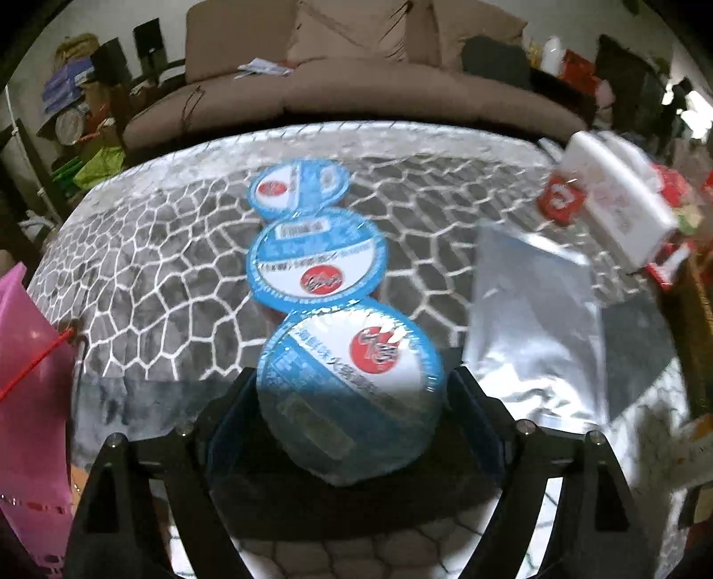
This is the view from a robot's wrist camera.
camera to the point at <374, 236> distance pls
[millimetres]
The point at <374, 236> sits about 148 millimetres away.
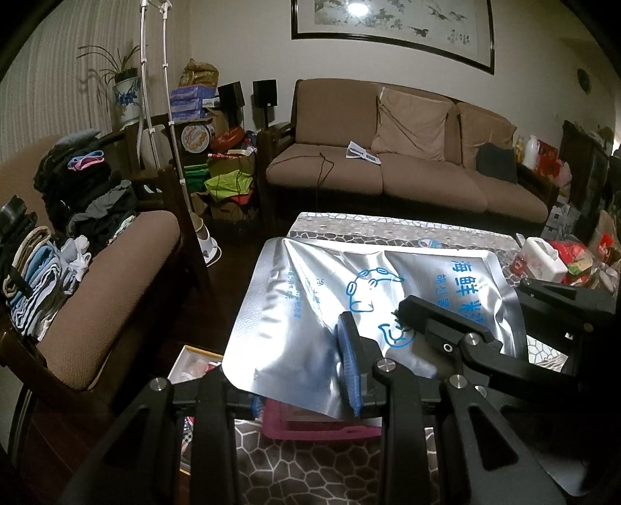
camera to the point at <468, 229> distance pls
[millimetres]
The point at <468, 229> sits about 697 millimetres away.
